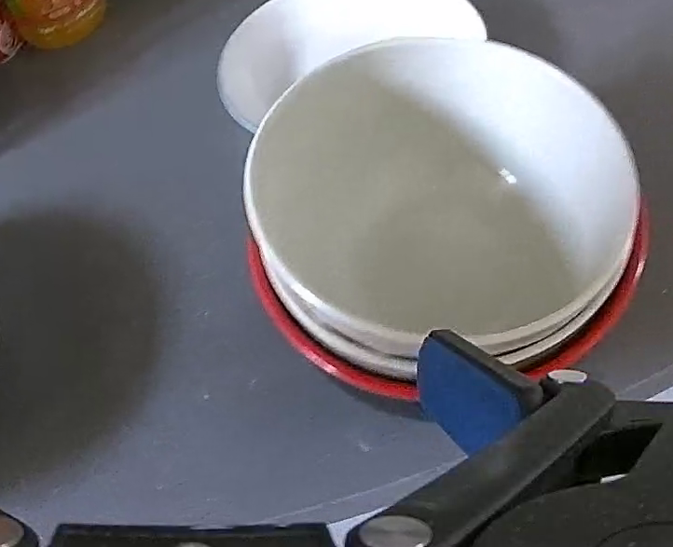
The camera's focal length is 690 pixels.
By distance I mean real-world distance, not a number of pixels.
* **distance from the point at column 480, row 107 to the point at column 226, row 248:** 6 inches
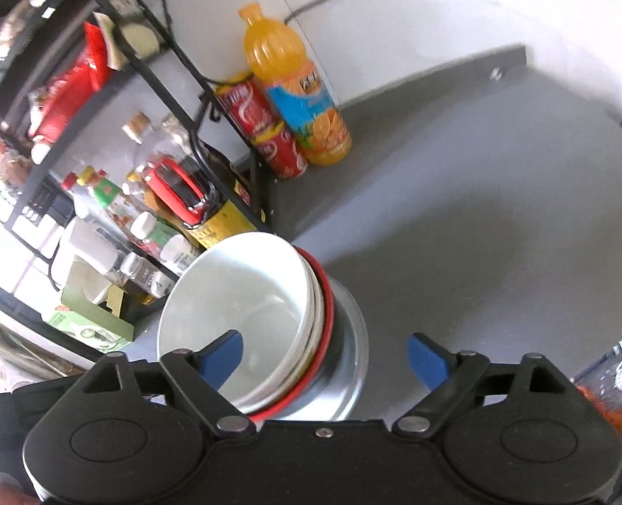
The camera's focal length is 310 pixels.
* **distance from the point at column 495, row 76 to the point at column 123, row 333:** 33 inches
